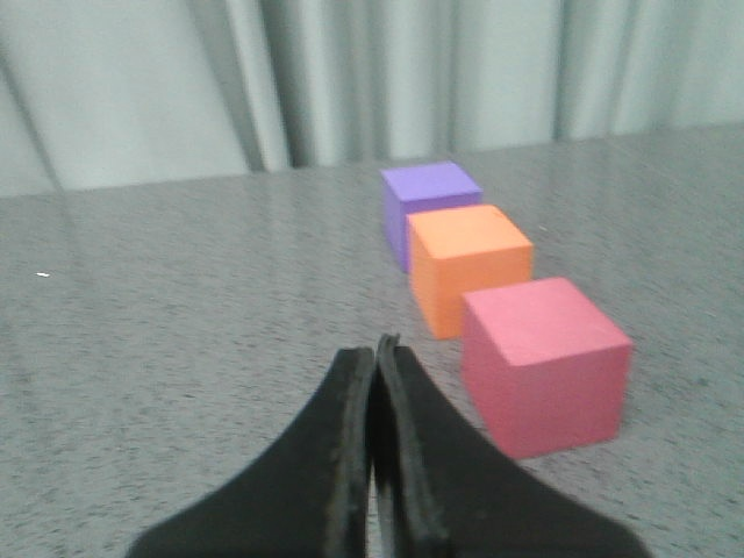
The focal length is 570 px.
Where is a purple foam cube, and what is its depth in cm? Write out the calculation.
Pixel: (433, 186)
Edges: (385, 230), (455, 163)
Span in the image = sqrt((455 - 385)**2 + (230 - 163)**2) = 97 px
Physical span ~ 7.7 cm
Distance = focal length * physical span / span in the image = 570 * 7.7 / 97 = 45.2 cm
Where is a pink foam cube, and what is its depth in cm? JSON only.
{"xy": [546, 360], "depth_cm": 24.8}
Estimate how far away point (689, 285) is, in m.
0.397
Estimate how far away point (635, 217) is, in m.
0.489
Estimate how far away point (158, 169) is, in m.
0.609
